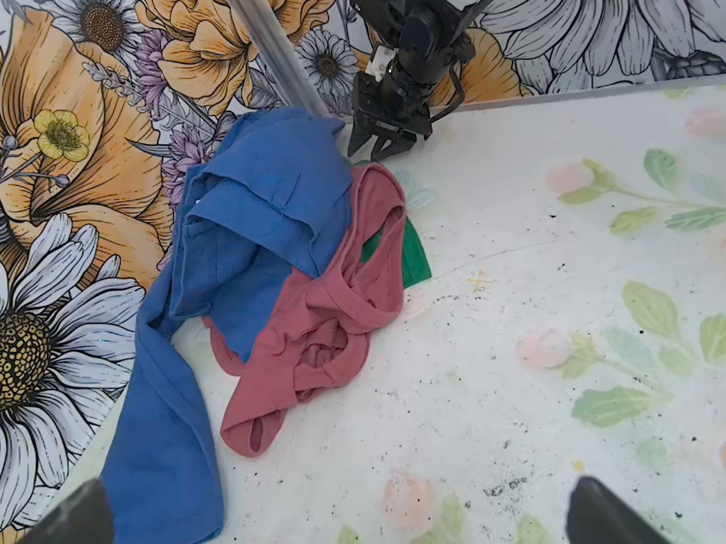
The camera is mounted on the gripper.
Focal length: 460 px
Distance of the point at <366, 96> from the lens? Measure in inches. Roughly is fine.
21

Is the separation between the point at <304, 170> and the camera under 30 inches?
yes

How far is the point at <376, 363> located from the point at <219, 413>? Measure in inches. Roughly is fine.
7

Find the depth of the point at <518, 500>. Measure in inches. Roughly is fine.
14

